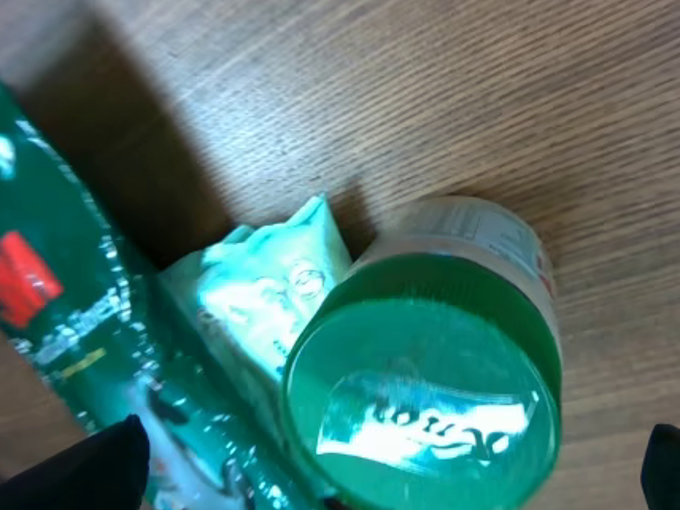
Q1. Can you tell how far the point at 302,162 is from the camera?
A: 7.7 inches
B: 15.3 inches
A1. A

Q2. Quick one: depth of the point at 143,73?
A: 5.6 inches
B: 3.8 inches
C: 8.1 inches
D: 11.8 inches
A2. C

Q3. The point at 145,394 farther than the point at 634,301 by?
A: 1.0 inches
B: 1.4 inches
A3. B

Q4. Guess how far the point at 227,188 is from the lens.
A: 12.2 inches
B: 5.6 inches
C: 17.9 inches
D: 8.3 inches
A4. D

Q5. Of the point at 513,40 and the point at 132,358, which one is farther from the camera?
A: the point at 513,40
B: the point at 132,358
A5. B

